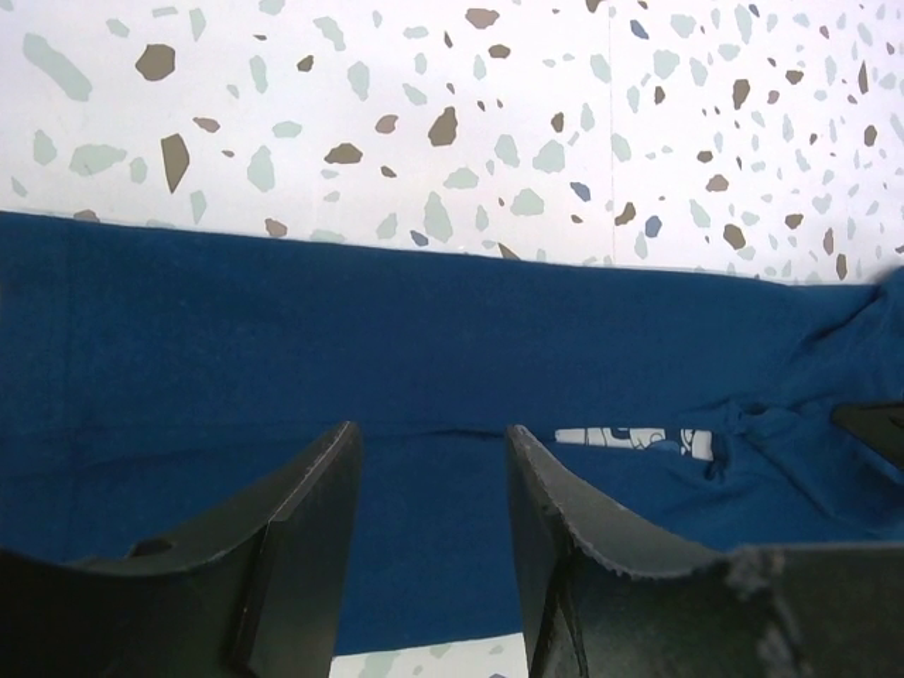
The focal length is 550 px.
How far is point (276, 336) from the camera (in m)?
0.26
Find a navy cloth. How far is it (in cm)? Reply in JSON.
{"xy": [174, 360], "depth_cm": 24.4}
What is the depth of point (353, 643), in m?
0.27
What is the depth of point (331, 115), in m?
0.28
